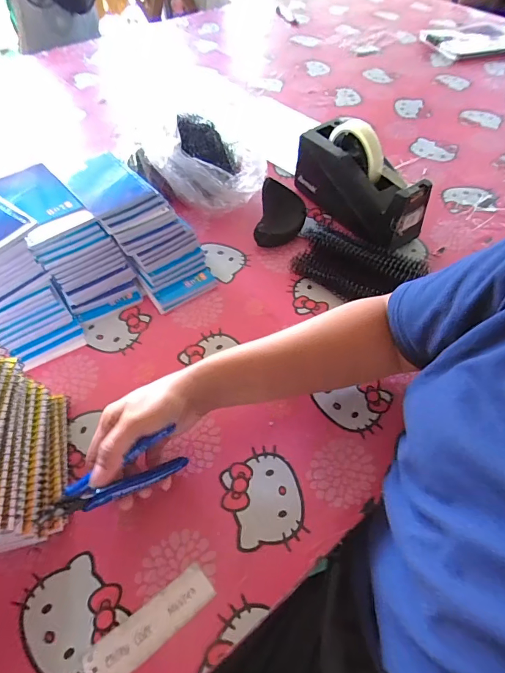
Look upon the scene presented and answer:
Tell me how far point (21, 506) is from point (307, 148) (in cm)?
53.3

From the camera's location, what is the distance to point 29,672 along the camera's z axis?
0.982 ft

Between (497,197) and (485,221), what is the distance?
0.072m

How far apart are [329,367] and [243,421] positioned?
10.6 centimetres

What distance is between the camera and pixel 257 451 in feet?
1.310

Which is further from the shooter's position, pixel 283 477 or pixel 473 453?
pixel 283 477

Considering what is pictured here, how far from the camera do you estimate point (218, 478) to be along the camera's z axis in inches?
15.10

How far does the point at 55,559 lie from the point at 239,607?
0.164 meters

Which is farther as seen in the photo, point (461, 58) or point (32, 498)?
point (461, 58)

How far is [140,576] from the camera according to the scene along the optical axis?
1.104ft

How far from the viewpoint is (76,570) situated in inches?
13.32

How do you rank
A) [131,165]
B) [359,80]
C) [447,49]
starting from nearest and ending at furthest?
[131,165] → [359,80] → [447,49]

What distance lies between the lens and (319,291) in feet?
1.701

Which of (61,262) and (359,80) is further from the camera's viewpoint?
(359,80)

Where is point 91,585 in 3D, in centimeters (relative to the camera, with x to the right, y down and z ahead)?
(-13.5, 20.9, 33.2)

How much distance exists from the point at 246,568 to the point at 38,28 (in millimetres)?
1839

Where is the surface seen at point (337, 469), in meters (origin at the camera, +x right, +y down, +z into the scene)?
(0.084, 0.131, 0.389)

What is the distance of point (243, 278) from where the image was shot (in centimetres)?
53.4

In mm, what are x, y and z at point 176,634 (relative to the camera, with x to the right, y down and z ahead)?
(-60, 236, 313)

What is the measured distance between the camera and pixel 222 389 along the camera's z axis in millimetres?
363

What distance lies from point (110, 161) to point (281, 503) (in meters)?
0.470

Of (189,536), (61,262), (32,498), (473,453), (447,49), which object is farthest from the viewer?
(447,49)

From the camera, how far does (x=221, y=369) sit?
35.3 centimetres
